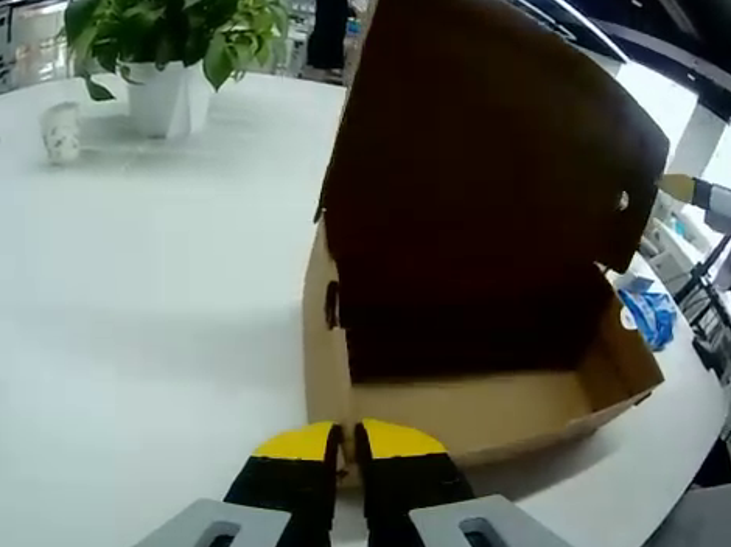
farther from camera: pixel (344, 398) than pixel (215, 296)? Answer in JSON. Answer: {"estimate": false}
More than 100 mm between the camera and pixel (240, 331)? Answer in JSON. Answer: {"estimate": true}
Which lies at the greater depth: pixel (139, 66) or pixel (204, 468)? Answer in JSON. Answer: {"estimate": "pixel (139, 66)"}
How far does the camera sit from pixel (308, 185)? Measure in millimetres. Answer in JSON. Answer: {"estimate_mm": 403}
